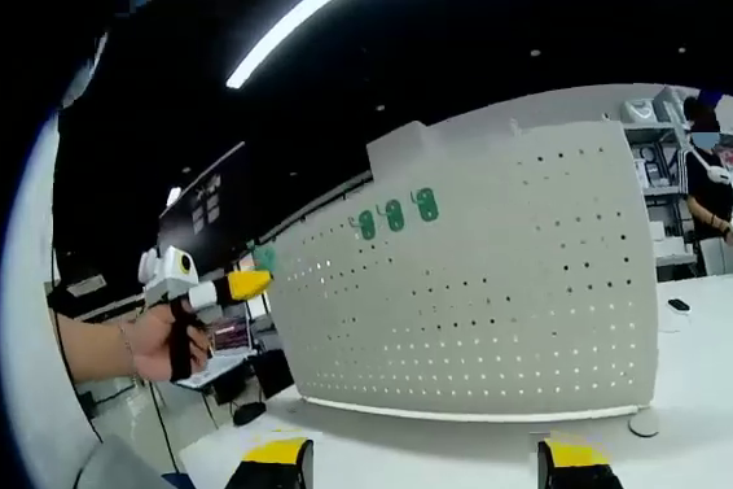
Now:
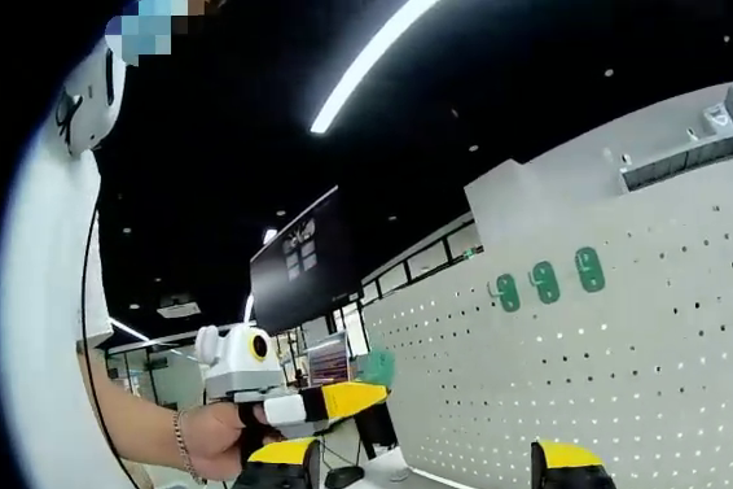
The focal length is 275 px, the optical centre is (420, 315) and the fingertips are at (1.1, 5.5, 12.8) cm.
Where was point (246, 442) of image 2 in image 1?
[174, 338]
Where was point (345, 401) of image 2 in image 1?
[243, 285]
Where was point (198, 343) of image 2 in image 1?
[142, 265]
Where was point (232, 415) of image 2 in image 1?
[166, 313]
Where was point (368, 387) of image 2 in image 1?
[258, 273]
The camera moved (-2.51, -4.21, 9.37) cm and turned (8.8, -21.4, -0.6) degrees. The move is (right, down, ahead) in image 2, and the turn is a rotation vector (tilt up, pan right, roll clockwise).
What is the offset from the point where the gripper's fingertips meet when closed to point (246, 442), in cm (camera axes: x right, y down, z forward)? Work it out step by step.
In image 1: (174, 338)
Lens distortion: too large to triangulate
Depth by eye ≈ 20.2 cm
Right of the camera ≈ -16.6 cm
Down from the camera ≈ 12.2 cm
From the fingertips = (right, down, depth) − fingertips = (-16.6, 12.2, 20.2) − (1.1, 5.5, 12.8) = (-17.7, 6.7, 7.4) cm
Would closing now pinch that exact spot? no
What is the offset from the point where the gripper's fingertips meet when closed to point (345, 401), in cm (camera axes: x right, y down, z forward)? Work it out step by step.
In image 1: (243, 285)
Lens distortion: too large to triangulate
Depth by eye ≈ 19.4 cm
Right of the camera ≈ -5.7 cm
Down from the camera ≈ 6.5 cm
From the fingertips = (right, down, depth) − fingertips = (-5.7, 6.5, 19.4) − (1.1, 5.5, 12.8) = (-6.8, 1.0, 6.6) cm
Would closing now pinch that exact spot? no
